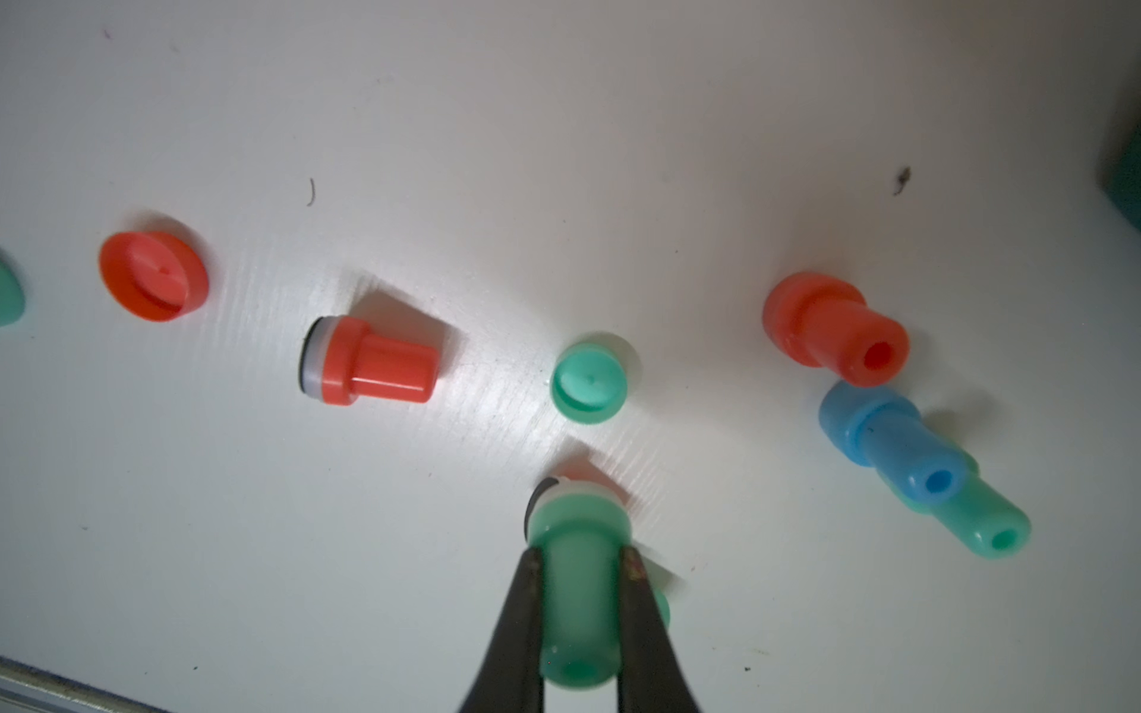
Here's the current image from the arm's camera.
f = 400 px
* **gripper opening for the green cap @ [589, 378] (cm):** 3
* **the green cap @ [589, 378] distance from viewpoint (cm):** 14
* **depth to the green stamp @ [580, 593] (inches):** 3
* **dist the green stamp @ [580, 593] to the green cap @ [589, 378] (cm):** 7
